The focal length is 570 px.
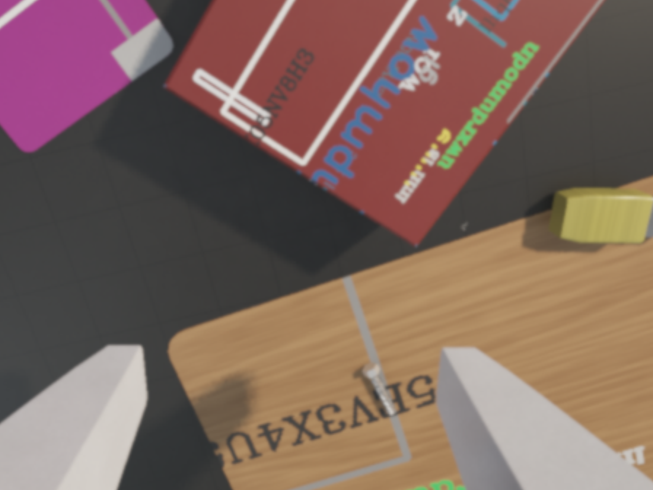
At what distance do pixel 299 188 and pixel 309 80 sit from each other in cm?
4.3

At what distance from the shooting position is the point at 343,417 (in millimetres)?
199

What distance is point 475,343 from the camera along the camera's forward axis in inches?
7.59

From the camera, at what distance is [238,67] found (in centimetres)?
12.9

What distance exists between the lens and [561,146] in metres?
0.172

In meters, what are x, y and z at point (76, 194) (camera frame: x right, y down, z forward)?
(-0.074, -0.015, 0.163)

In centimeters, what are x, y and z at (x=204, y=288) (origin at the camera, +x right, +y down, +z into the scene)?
(-3.9, 1.4, 17.7)

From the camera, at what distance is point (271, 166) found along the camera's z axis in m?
0.165

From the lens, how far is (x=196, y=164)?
6.41 inches

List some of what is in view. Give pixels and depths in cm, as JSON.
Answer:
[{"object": "box", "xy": [408, 24], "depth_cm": 12.9}, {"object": "bolt", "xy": [379, 387], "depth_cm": 19.1}, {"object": "USB stick", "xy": [615, 215], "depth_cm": 17.1}]

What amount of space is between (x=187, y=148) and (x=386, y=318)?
83 mm

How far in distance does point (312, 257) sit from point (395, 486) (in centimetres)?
9.5

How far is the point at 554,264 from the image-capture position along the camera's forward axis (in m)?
0.185

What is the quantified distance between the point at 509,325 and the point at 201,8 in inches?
5.39

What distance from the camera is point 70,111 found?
0.503 ft
